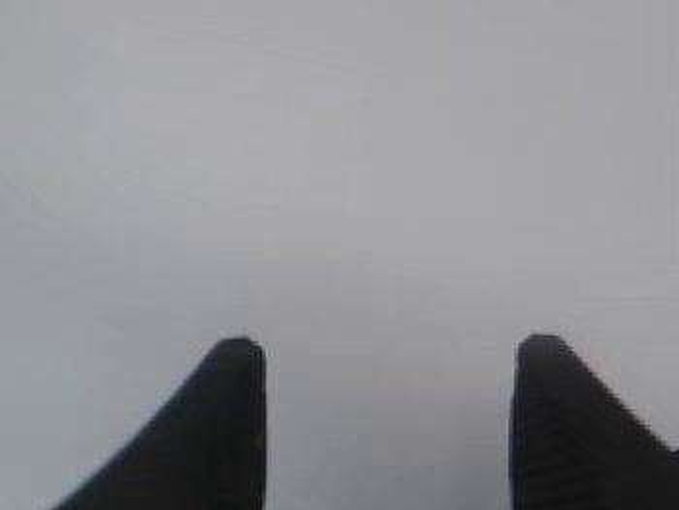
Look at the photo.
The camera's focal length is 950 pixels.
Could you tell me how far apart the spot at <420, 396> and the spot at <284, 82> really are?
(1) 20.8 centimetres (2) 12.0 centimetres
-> 2
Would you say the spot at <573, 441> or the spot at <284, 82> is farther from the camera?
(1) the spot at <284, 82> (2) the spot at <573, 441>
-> 1
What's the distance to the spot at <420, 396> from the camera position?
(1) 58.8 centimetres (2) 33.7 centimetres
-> 2
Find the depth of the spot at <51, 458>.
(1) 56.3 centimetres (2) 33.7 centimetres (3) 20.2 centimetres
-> 2
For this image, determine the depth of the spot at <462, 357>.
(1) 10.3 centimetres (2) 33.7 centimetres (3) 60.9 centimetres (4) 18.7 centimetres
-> 2
